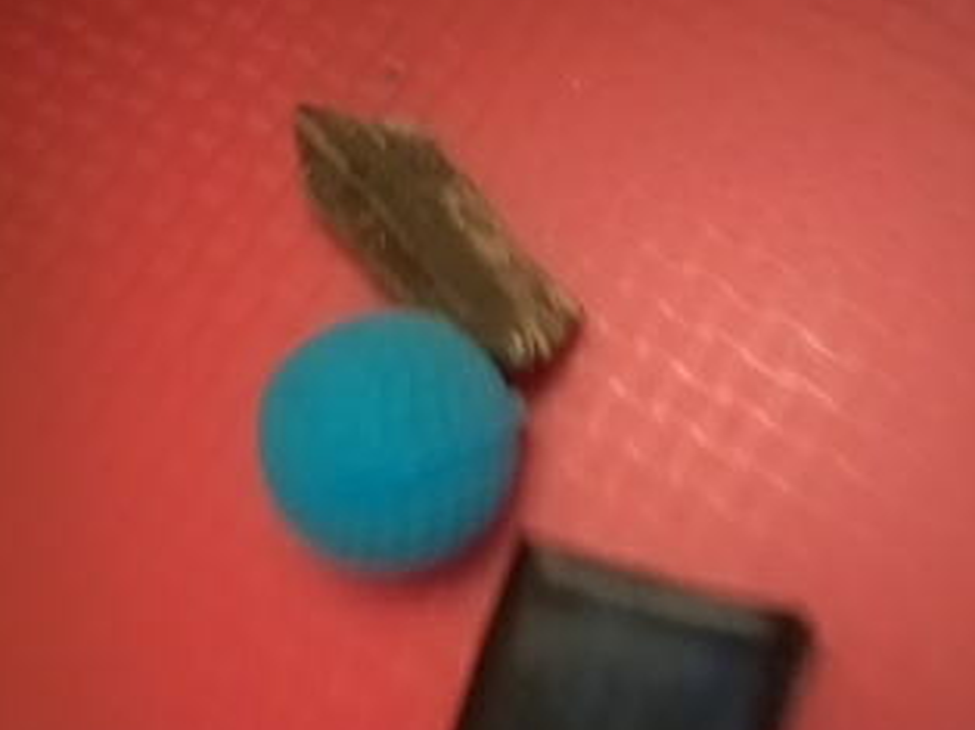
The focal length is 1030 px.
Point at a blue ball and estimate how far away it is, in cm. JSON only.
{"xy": [389, 417], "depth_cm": 15.7}
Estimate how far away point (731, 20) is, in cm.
19.7
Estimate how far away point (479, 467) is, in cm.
16.1
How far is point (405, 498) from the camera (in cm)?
15.6
